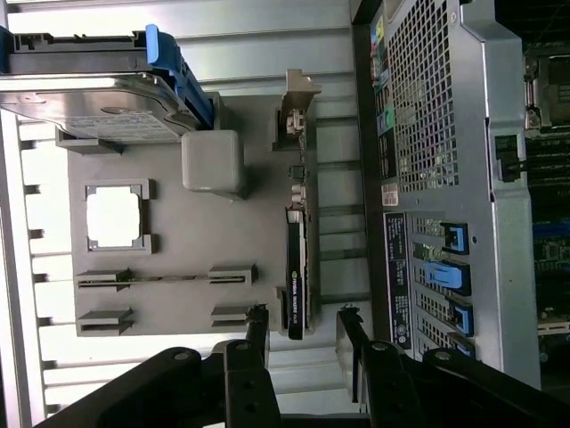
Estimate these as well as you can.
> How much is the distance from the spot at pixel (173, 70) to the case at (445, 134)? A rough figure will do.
14 cm.
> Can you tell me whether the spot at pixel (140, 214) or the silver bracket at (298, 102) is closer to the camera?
The silver bracket at (298, 102).
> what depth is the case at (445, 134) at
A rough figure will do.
18 cm.
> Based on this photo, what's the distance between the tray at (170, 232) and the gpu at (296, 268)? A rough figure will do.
13 cm.
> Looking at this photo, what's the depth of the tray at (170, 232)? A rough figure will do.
31 cm.
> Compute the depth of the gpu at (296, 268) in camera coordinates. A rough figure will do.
24 cm.
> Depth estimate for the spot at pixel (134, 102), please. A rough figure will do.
18 cm.
